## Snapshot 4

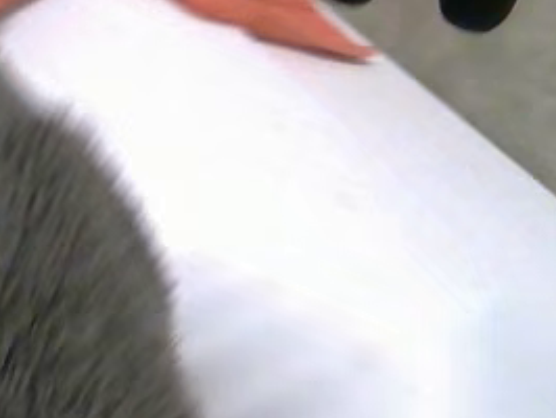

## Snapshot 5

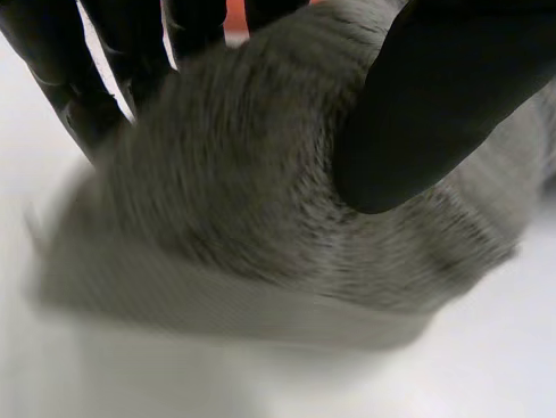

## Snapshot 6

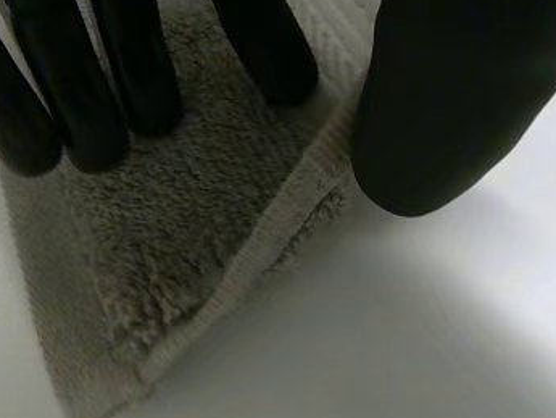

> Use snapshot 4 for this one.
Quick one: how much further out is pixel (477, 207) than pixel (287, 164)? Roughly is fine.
Pixel (477, 207) sits 95 millimetres further back.
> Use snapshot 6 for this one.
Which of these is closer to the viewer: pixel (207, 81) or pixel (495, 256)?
Pixel (495, 256), I think.
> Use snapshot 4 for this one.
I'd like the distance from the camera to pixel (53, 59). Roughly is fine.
399 millimetres, roughly.
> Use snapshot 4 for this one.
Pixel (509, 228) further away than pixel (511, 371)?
yes
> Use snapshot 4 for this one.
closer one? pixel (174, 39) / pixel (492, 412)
It looks like pixel (492, 412) is nearer.
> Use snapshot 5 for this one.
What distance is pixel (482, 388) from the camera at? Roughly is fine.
176 millimetres.
